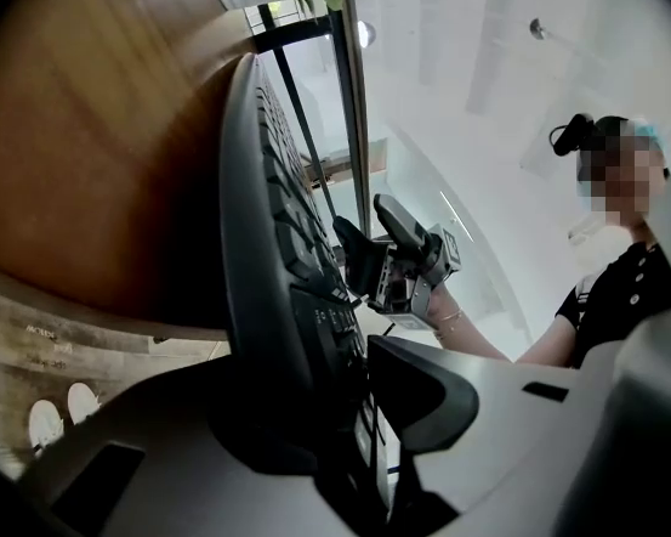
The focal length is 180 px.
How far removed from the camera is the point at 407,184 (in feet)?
11.682

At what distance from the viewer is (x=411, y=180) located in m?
3.380

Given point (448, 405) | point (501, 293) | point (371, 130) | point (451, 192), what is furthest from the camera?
point (371, 130)

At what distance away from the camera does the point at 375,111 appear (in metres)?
2.595

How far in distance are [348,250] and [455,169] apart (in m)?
2.529

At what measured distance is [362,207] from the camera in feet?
3.584

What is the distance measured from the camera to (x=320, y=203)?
3762mm

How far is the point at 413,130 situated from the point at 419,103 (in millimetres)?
898

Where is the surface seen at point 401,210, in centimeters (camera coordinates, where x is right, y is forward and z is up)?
(7.4, 19.2, 6.4)

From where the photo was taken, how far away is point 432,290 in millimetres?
218

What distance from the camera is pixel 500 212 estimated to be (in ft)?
5.221

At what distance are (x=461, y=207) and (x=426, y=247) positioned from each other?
2137 mm

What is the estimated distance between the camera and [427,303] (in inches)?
8.19

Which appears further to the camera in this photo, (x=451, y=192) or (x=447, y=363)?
(x=451, y=192)

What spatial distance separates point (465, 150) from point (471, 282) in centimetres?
226.5

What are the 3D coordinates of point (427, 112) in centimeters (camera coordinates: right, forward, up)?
(157.1, 224.0, 261.6)

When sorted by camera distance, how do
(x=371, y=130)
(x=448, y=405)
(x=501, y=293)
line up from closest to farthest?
(x=448, y=405), (x=501, y=293), (x=371, y=130)

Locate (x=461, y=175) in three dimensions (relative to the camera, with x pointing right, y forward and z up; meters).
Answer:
(1.584, 1.824, 1.131)

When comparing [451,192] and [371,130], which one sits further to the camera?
[371,130]

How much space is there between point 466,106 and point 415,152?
1575 millimetres

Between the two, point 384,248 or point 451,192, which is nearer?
point 384,248

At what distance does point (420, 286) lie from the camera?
0.686ft

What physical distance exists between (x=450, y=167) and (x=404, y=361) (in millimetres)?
2684
